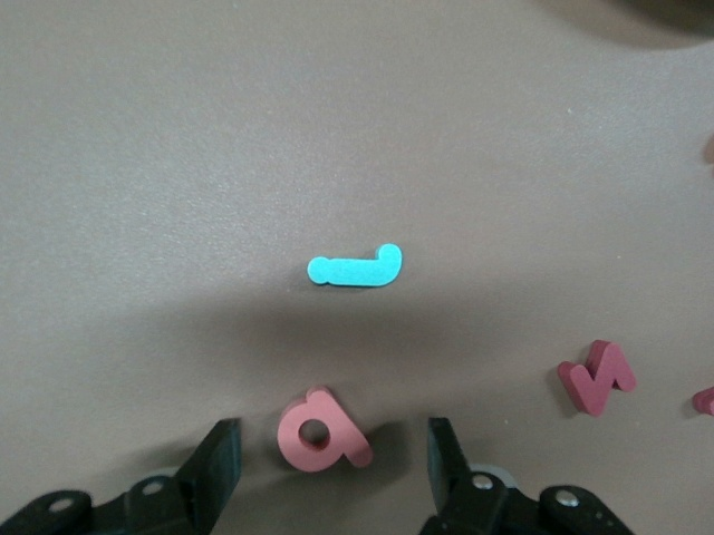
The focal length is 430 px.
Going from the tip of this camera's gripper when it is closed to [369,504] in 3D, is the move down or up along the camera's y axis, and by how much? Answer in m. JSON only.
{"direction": "down", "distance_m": 0.024}

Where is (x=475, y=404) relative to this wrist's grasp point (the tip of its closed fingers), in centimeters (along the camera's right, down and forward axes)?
(5.5, -1.1, 0.2)

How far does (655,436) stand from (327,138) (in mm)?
182

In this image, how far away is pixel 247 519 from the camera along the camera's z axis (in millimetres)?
153

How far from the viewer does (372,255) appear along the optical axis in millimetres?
159

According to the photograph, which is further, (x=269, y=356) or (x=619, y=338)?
(x=619, y=338)

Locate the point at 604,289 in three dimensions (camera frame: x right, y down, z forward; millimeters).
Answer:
(100, 7, 176)

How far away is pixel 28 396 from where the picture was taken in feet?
0.457

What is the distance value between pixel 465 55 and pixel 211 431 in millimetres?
165

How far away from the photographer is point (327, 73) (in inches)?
6.13

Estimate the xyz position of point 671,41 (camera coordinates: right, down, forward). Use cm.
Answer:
(13.0, -9.7, 18.0)

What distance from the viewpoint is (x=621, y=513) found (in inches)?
7.02

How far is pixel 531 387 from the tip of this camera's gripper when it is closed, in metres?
0.080

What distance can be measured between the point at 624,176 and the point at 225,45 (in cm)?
16.3

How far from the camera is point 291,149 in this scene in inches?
6.05

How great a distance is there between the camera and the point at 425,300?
16.3cm

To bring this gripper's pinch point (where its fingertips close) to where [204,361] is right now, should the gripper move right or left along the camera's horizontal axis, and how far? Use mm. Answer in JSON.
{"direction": "left", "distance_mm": 44}

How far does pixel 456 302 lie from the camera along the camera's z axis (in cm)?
16.5

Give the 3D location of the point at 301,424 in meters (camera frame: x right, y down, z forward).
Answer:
(-0.020, 0.053, 0.150)

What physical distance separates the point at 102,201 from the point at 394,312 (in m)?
0.108

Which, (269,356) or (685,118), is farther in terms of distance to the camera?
(685,118)

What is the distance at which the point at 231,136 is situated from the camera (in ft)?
0.493

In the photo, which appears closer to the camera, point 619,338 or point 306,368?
point 306,368

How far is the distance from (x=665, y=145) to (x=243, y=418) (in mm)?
201

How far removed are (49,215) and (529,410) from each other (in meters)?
0.186
